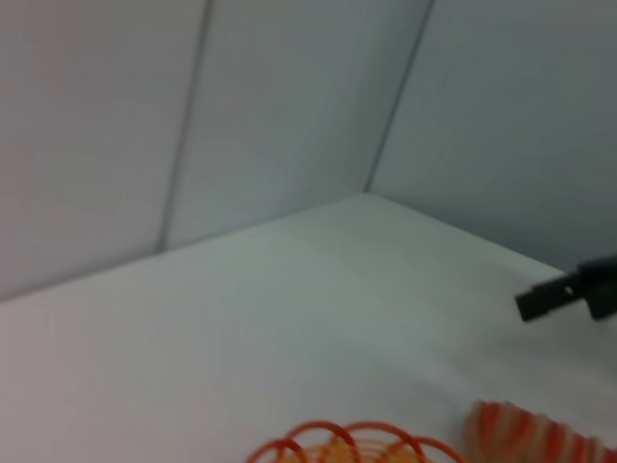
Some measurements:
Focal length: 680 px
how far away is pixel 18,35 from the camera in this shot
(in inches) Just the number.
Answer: 15.0
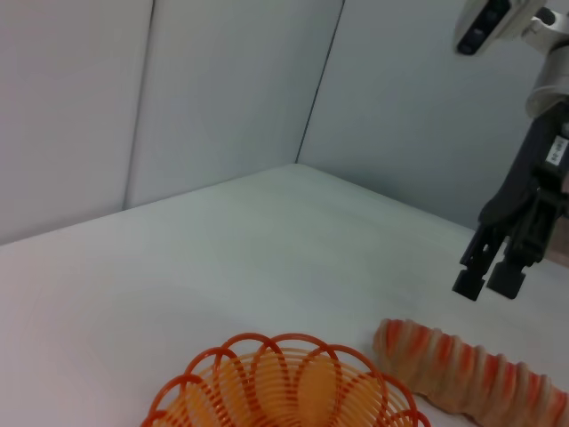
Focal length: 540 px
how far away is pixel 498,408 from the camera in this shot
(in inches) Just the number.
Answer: 13.8
